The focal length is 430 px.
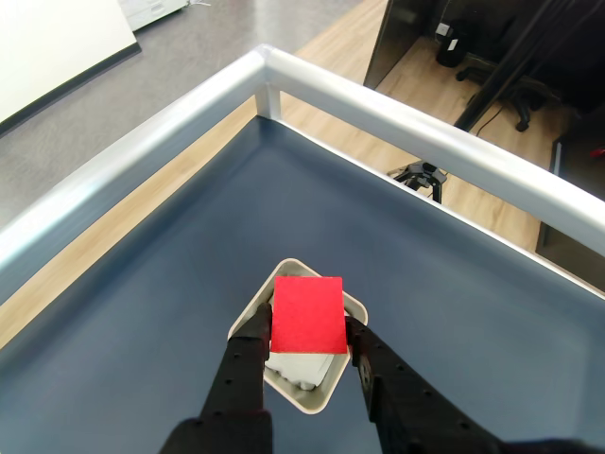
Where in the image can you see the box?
(308, 396)

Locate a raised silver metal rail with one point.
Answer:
(396, 119)

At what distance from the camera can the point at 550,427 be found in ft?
0.750

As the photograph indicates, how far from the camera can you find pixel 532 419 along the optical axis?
0.766 ft

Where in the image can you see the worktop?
(424, 273)

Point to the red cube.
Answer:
(308, 314)
